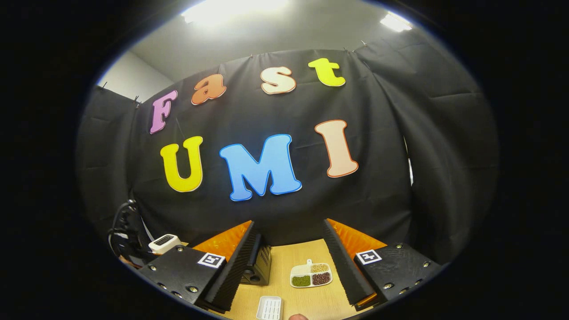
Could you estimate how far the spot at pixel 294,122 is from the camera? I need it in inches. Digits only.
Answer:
26
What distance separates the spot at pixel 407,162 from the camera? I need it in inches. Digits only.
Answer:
23
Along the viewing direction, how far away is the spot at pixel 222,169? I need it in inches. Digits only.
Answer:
25
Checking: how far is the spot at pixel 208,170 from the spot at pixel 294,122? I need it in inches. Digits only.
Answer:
20
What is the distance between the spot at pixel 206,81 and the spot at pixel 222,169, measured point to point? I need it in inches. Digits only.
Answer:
25
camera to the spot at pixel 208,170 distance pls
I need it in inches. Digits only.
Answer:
25
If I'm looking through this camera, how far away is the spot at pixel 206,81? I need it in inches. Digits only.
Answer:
26
